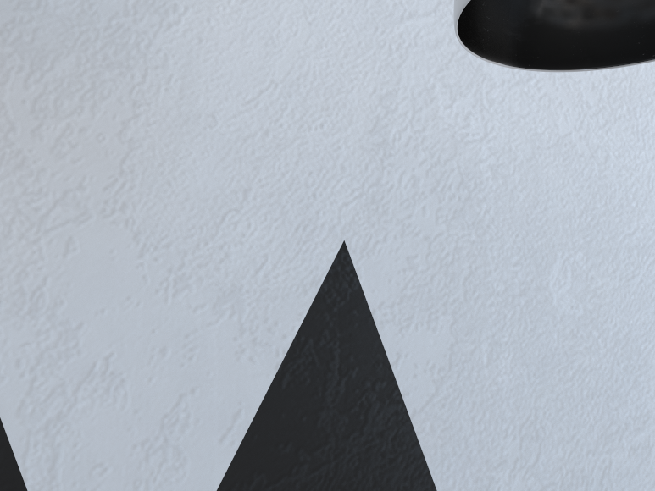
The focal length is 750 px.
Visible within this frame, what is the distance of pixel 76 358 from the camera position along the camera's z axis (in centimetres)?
54

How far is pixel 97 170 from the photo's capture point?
0.56 meters

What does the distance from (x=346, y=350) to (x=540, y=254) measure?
0.69 ft

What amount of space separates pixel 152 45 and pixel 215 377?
0.27m

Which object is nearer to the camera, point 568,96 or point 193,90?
point 193,90

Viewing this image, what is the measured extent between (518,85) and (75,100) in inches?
15.8

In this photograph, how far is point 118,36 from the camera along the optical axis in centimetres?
58

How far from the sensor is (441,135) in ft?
2.21

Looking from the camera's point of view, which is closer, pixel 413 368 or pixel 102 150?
pixel 102 150

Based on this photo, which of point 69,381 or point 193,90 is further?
point 193,90

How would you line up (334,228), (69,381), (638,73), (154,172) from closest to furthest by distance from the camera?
(69,381) < (154,172) < (334,228) < (638,73)

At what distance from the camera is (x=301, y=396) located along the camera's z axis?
1.96 feet

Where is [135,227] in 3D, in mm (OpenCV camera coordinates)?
(-146, -14, 567)

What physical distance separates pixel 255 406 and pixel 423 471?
15 centimetres

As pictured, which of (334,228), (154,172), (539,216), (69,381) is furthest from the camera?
(539,216)

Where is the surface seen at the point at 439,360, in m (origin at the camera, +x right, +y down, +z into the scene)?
(0.09, 0.10, 0.64)

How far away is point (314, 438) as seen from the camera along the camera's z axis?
23.6 inches

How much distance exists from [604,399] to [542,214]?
0.18 metres

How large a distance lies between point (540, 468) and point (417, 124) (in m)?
0.32

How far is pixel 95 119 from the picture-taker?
0.57 metres

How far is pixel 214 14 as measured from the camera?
2.00ft

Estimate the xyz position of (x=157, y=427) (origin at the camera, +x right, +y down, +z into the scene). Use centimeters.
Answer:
(-13, 13, 56)

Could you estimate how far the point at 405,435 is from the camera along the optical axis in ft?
2.05
